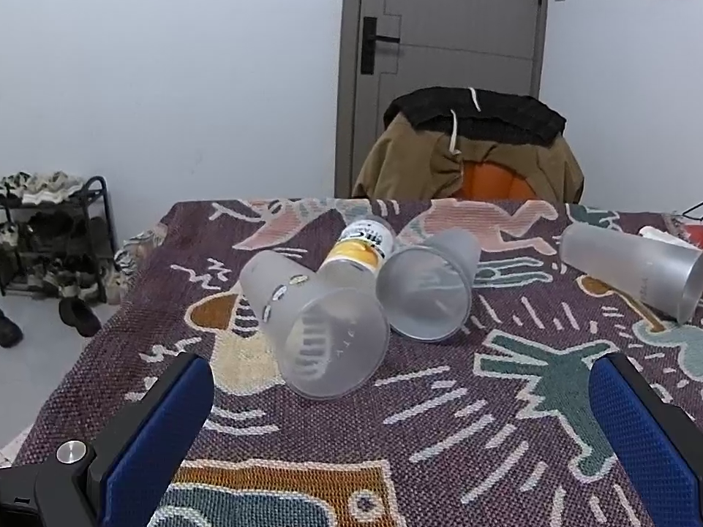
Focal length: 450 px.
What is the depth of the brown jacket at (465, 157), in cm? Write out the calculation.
Actual size ≈ 57.5 cm
Opposite edges: (368, 155), (576, 160)
Apparent size = √((576 − 368)² + (160 − 155)²) = 208 px
Depth = focal length × actual size / apparent size = 450 × 57.5 / 208 = 124.4 cm
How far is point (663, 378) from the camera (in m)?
0.342
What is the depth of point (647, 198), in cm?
127.5
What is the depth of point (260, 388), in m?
0.314
